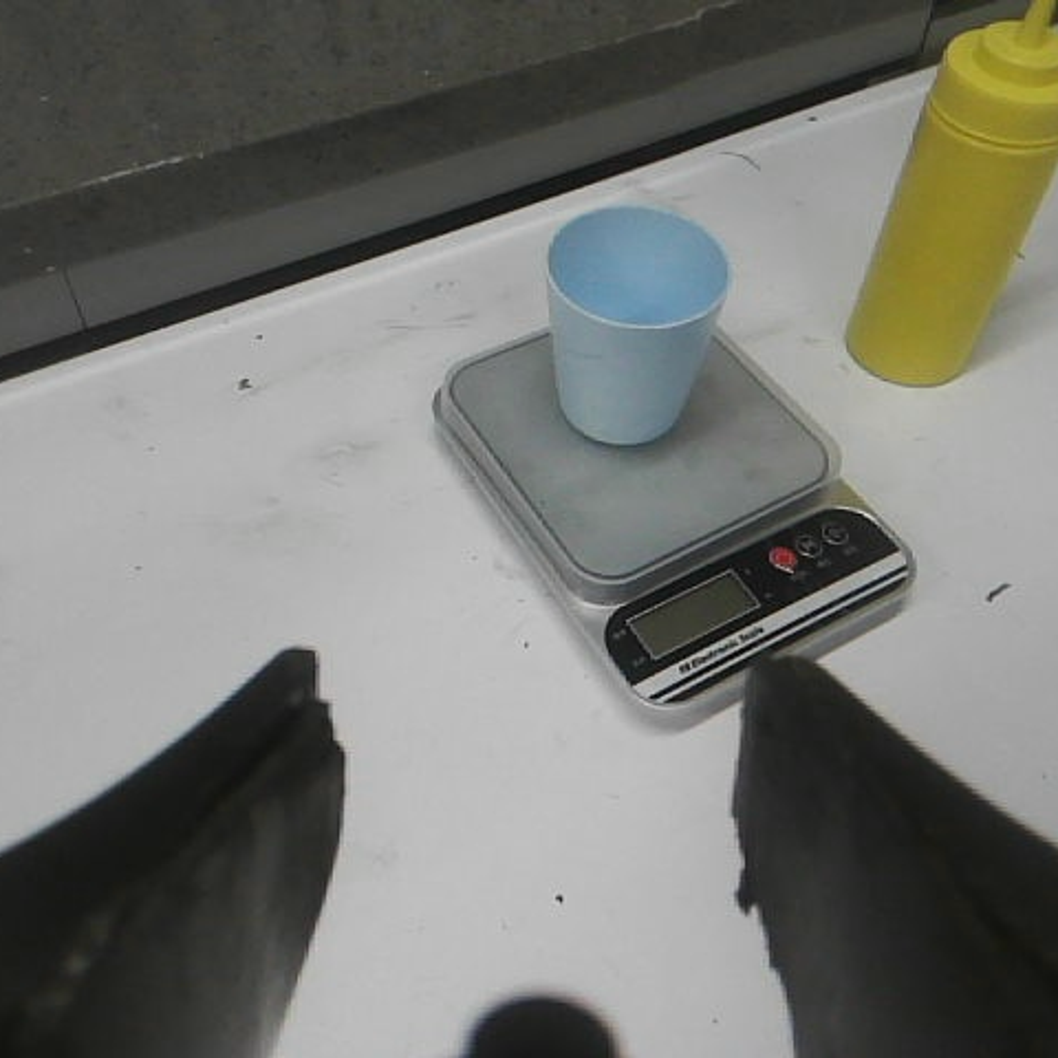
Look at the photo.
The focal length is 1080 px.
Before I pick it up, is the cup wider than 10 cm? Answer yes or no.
no
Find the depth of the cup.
Around 46.9 cm.
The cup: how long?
I'd put the cup at 10.1 cm.
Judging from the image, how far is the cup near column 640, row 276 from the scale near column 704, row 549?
Best guess: 12.2 cm.
